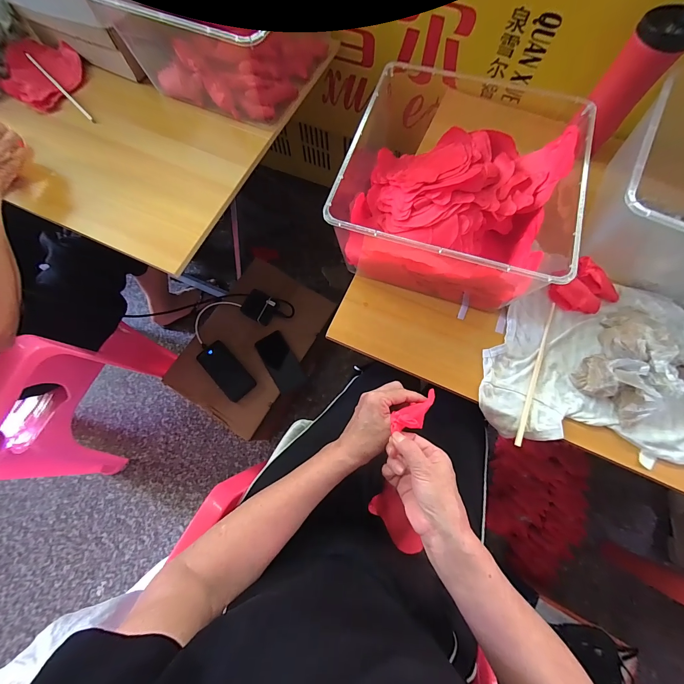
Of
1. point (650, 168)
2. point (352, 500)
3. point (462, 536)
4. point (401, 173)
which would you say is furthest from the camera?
point (650, 168)

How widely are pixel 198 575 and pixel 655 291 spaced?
72.4 cm

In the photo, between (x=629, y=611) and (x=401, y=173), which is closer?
(x=401, y=173)

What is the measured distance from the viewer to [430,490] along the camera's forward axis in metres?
0.33

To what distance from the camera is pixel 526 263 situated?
43.8 centimetres

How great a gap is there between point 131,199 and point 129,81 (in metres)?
0.28

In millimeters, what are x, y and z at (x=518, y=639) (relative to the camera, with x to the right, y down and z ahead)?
(166, 279, 288)

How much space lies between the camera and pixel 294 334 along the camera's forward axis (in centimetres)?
82.5

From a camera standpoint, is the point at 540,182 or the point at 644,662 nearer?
the point at 540,182

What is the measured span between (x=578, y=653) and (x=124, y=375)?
1298mm

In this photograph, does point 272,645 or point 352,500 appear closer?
point 272,645

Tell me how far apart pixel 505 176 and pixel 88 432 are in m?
1.23

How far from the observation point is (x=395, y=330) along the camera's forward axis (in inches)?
19.09

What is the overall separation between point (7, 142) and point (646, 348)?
3.260 feet

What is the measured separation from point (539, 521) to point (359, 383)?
0.61 m

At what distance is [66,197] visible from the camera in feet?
1.76

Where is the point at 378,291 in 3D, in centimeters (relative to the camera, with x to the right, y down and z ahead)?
(5.9, -8.2, 50.1)

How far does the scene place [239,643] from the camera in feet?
0.69

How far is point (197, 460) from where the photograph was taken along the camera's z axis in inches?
35.50

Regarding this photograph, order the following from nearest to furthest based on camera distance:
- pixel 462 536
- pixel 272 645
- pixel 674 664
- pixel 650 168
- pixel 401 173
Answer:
pixel 272 645, pixel 462 536, pixel 401 173, pixel 650 168, pixel 674 664

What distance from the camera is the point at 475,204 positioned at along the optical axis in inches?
18.08

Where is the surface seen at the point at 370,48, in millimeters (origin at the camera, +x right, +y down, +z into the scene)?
(60, -621, 650)

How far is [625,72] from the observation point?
0.46m
